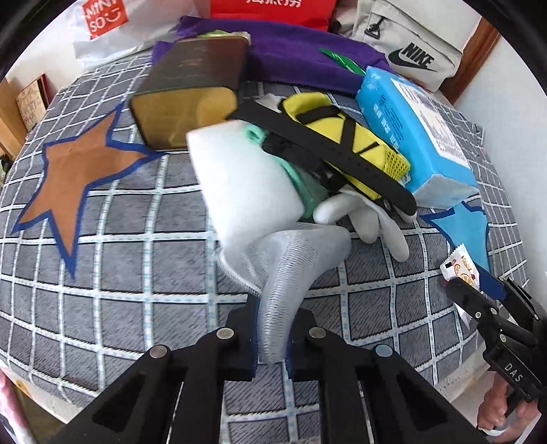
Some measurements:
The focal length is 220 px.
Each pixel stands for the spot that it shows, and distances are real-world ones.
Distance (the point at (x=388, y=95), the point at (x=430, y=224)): 13.2 centimetres
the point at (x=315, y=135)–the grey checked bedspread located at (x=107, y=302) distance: 17.0 centimetres
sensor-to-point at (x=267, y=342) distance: 7.9 centimetres
